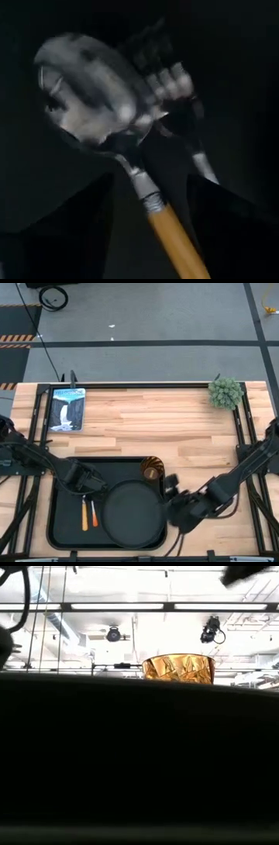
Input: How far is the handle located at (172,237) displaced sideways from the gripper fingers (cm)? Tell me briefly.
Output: My estimate is 1.3 centimeters to the right.
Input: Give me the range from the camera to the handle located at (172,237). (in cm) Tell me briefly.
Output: Depth: 14.1 centimeters.
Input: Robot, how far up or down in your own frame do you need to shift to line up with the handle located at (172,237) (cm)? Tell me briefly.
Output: It's 4.3 centimeters down.
